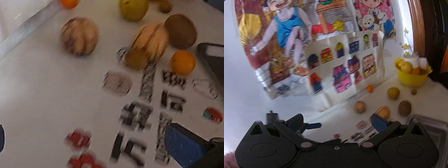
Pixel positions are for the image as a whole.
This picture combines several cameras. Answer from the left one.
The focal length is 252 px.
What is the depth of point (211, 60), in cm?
38.2
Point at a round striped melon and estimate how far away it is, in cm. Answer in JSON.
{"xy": [80, 36], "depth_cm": 30.0}
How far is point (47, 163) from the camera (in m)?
0.19
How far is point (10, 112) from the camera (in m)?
0.22
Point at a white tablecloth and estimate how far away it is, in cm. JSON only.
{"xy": [47, 100], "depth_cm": 24.6}
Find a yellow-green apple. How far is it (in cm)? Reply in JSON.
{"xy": [133, 5], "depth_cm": 41.0}
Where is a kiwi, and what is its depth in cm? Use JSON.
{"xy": [181, 30], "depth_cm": 37.5}
